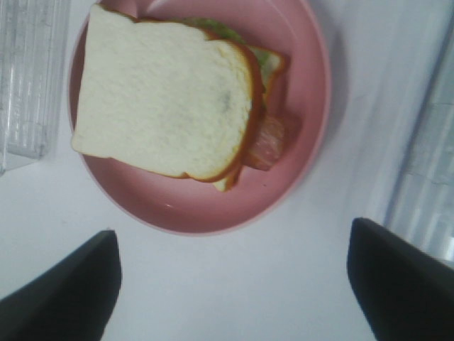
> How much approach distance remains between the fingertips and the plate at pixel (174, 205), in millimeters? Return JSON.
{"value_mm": 158}
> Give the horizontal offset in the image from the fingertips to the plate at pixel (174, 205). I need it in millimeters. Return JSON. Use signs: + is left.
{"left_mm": 41}
